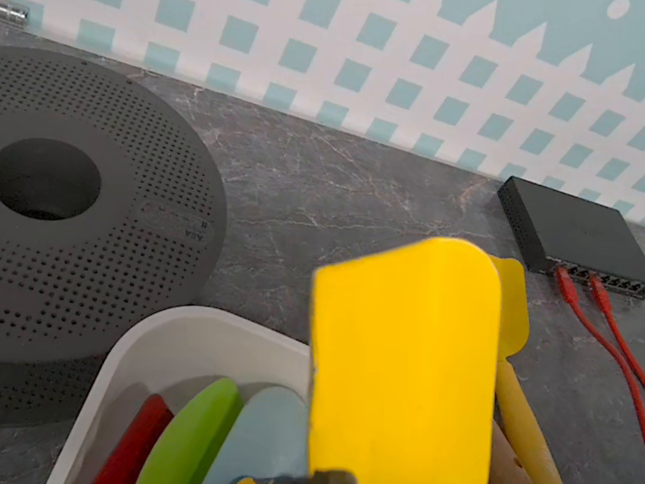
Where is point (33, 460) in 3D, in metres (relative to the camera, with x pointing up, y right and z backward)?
(-0.097, -0.140, -0.282)

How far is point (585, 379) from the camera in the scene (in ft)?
1.669

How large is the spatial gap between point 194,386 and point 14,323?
0.305 feet

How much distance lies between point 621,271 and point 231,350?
45.6cm

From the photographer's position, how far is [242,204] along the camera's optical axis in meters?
0.444

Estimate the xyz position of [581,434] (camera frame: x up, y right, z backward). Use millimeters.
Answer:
(-138, 201, -468)

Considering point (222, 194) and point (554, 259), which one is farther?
point (554, 259)

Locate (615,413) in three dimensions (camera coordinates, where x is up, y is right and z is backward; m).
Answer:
(-0.131, 0.244, -0.502)

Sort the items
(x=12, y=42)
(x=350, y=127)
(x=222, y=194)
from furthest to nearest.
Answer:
(x=350, y=127), (x=12, y=42), (x=222, y=194)

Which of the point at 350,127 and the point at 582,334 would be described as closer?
the point at 582,334

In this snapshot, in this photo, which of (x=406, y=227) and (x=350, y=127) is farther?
(x=350, y=127)

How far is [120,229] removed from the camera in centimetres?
29.9

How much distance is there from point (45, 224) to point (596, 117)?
0.590 metres

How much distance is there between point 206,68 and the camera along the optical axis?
1.752 ft

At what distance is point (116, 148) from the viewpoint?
1.079ft

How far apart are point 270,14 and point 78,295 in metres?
0.329

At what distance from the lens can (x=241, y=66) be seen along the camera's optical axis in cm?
53.7

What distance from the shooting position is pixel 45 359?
24.4cm

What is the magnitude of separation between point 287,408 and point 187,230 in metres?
0.105

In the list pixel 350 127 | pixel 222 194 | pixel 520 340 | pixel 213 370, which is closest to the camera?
pixel 213 370

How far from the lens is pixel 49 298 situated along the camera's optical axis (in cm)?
25.9

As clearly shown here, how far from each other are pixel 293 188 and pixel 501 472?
0.248m

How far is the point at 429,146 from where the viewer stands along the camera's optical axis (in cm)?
64.4
